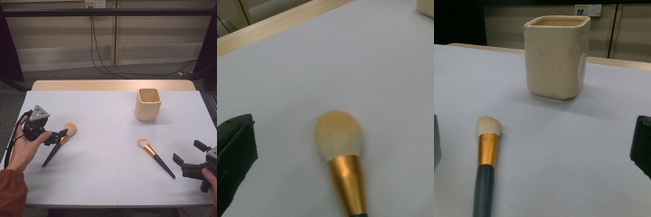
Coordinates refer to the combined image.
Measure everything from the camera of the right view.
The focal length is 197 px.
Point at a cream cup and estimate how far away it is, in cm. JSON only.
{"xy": [557, 55], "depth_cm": 26.2}
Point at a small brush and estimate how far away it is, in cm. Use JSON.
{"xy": [486, 158], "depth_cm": 19.7}
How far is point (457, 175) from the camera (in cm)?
19.9
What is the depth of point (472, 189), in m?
0.18
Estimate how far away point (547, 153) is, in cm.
21.5
